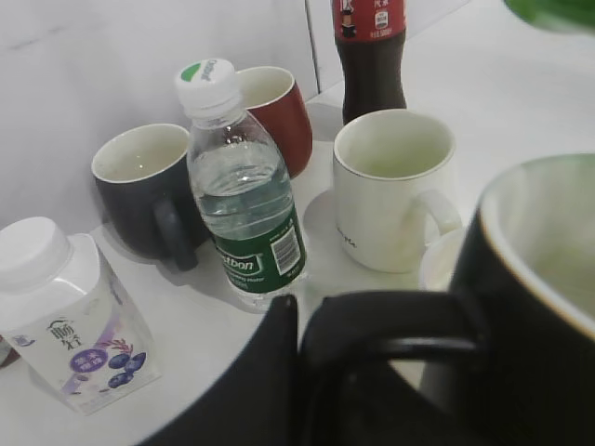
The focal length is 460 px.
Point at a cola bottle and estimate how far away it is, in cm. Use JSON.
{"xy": [369, 52], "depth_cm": 38.8}
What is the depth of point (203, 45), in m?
0.43
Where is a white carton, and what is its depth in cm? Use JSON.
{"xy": [65, 316], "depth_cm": 24.2}
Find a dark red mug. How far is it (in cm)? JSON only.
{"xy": [278, 107], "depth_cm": 40.4}
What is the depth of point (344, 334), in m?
0.08
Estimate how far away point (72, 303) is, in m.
0.24
